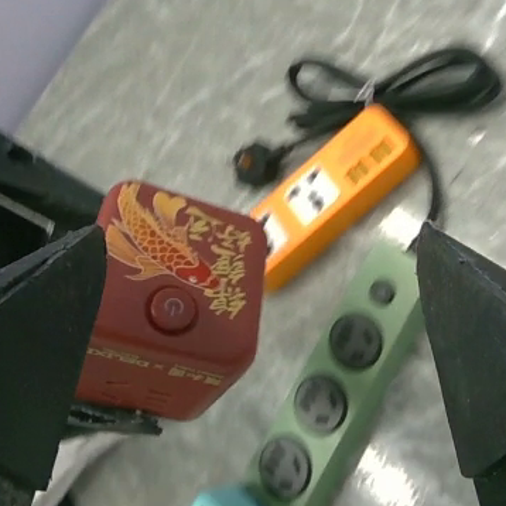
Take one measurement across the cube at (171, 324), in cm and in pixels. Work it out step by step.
Physical size ~ 7.3 cm
Endpoints: (161, 416), (187, 196)
Size in pixels = sqrt((187 - 161)**2 + (416 - 196)**2) = 222 px
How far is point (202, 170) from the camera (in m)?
0.513
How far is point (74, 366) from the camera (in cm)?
12.7
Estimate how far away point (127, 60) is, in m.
0.632
